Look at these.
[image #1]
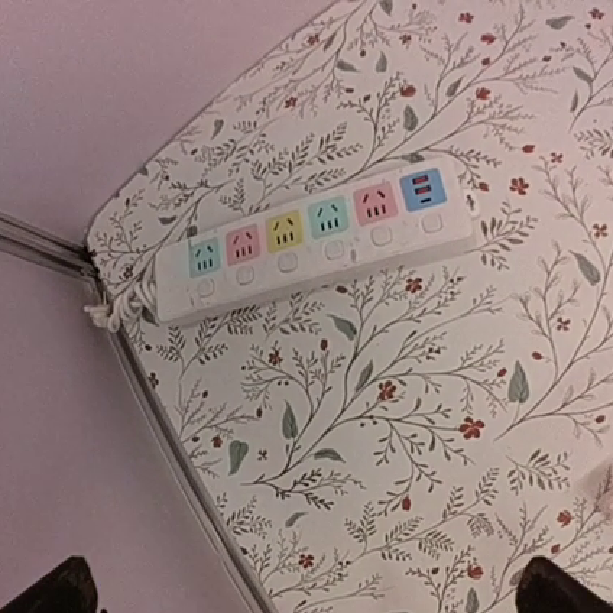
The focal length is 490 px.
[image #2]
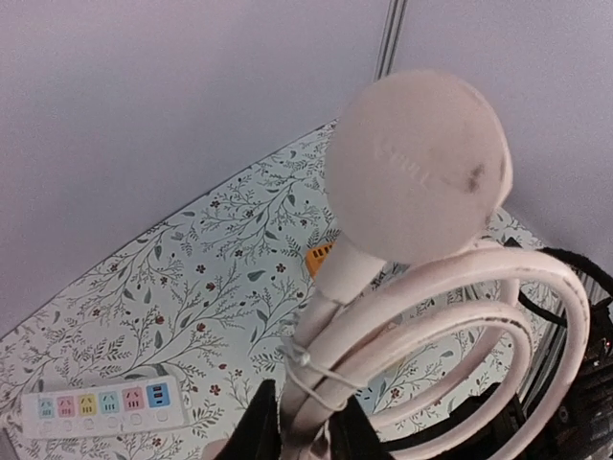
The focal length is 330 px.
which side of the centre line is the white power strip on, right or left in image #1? Right
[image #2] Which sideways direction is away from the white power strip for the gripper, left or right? Right
